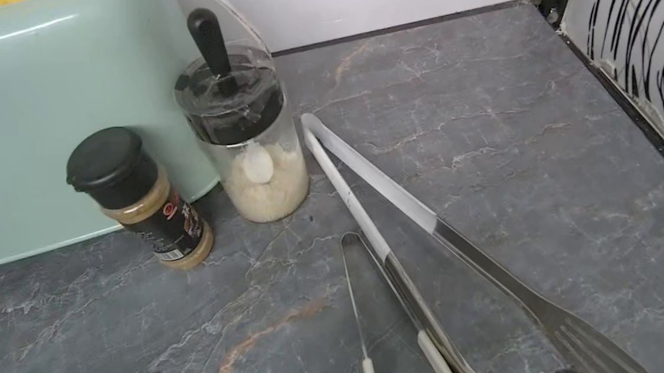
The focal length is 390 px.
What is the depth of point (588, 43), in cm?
45.3
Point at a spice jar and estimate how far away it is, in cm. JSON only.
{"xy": [111, 167], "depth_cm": 20.9}
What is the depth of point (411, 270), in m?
0.272
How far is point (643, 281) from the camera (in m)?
0.252
